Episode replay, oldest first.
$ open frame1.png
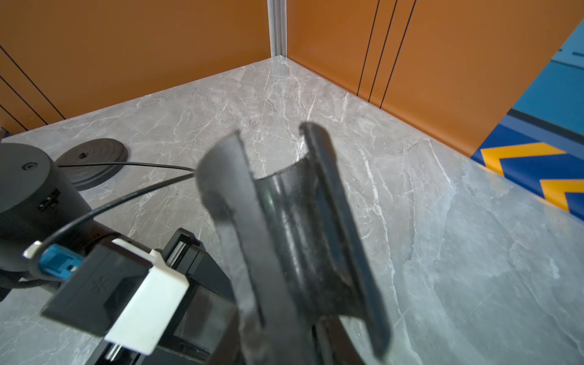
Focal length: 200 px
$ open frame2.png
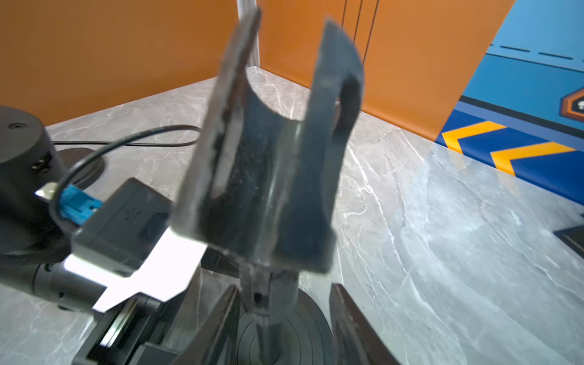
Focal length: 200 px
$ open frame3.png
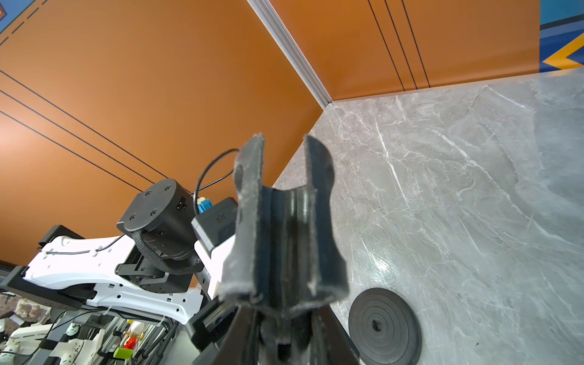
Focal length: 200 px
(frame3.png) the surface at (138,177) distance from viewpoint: 62.7 cm
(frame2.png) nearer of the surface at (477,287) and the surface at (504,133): The surface at (477,287)
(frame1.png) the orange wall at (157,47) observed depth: 52.3 cm
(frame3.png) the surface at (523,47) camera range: 40.6 cm
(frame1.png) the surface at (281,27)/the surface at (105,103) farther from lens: The surface at (281,27)
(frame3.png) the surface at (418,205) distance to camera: 41.2 cm
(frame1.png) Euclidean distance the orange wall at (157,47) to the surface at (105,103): 19.1 cm
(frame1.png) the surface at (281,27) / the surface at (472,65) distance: 53.1 cm
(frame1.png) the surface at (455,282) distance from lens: 23.0 cm
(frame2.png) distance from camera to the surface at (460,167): 35.4 cm
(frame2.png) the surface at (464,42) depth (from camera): 33.9 cm
